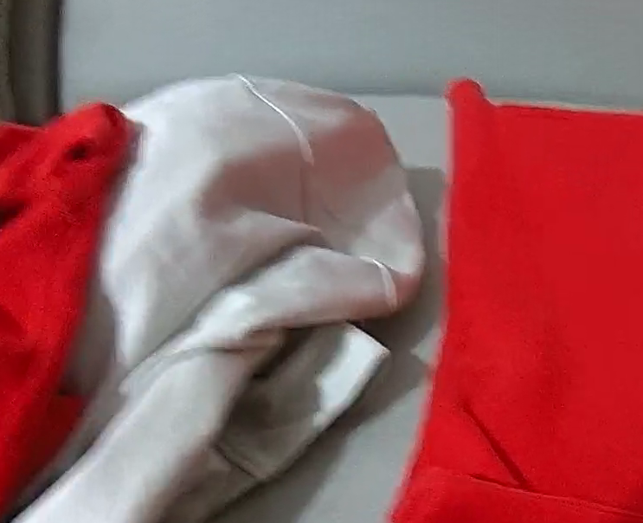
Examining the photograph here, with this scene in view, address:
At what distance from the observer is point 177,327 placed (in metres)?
0.20

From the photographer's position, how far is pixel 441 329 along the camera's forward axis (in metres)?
0.26

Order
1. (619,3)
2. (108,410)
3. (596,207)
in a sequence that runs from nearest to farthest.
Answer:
(108,410) → (596,207) → (619,3)

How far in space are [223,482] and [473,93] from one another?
34.7 centimetres

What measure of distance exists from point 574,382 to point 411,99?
0.33 metres

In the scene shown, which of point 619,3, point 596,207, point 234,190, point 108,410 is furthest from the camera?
point 619,3

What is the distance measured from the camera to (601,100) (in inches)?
20.07

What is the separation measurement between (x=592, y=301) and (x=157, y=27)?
1.756 feet

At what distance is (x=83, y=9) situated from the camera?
65.2 centimetres

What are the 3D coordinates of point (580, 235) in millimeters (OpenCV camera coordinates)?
(128, -16, 307)

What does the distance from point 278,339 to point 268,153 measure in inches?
3.04

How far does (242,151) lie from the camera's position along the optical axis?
241mm

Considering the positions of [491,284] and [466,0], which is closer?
[491,284]

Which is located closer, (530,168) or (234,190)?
(234,190)

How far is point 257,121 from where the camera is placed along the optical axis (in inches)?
10.20

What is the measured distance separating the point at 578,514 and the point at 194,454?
0.10 m

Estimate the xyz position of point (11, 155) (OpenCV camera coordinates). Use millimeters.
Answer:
(-115, -44, 219)

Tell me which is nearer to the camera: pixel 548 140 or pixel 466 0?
pixel 548 140

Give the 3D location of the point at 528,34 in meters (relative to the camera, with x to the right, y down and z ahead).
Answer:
(0.170, -0.205, 0.520)

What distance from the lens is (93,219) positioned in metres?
0.20

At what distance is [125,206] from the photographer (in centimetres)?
21.4

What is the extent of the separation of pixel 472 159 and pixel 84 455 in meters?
0.28

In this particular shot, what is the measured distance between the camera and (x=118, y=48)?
650mm
